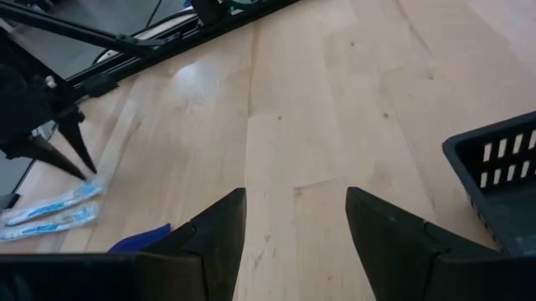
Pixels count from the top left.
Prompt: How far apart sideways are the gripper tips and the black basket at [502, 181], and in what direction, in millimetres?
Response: Maybe 125 mm to the right.

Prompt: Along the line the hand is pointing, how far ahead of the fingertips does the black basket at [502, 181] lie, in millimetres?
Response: About 45 mm.

